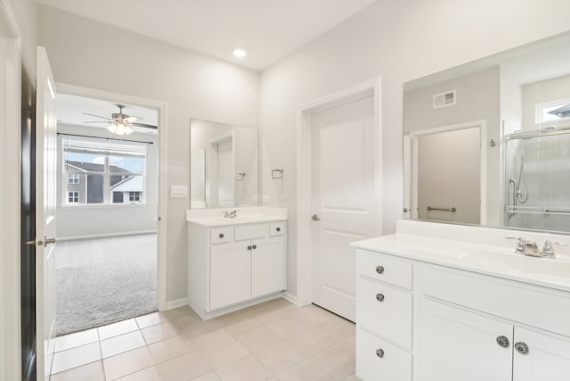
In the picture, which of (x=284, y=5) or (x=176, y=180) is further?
(x=176, y=180)

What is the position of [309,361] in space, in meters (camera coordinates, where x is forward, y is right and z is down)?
(1.91, 0.17, 1.21)

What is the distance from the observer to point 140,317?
260 cm

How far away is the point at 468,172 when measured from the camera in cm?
171

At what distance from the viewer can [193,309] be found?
2.75 meters

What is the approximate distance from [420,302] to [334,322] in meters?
1.29

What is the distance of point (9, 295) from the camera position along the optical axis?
1.32 m

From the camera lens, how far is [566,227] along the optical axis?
1.36 metres

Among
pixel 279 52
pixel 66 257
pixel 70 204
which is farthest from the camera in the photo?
pixel 70 204

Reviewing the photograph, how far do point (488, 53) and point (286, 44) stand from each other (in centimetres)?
187

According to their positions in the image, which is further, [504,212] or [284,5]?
[284,5]

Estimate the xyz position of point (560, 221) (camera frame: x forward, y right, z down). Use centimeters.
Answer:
(138, 141, 16)

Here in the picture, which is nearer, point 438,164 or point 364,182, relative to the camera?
point 438,164

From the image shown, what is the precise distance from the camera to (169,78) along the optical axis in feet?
9.29

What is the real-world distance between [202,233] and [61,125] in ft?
18.7

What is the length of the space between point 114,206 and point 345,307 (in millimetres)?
6387

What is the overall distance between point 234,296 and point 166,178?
1.37 m

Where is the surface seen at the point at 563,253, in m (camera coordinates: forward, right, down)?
(1.33, 1.37, 0.31)

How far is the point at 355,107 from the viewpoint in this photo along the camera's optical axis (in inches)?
97.2

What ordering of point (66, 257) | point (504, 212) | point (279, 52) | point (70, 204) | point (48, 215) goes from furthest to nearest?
point (70, 204) → point (66, 257) → point (279, 52) → point (48, 215) → point (504, 212)

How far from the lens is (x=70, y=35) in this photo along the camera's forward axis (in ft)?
7.63

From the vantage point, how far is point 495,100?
1584 millimetres

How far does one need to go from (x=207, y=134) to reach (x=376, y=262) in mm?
2317
